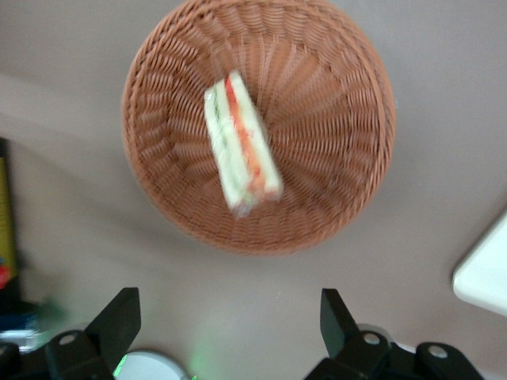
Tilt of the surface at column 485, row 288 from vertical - 89 deg
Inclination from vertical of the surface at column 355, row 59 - 31 deg
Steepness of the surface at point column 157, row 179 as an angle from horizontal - 57 deg
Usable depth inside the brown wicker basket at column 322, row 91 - 47 millimetres
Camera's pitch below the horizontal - 64 deg
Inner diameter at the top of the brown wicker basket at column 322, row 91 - 276 millimetres
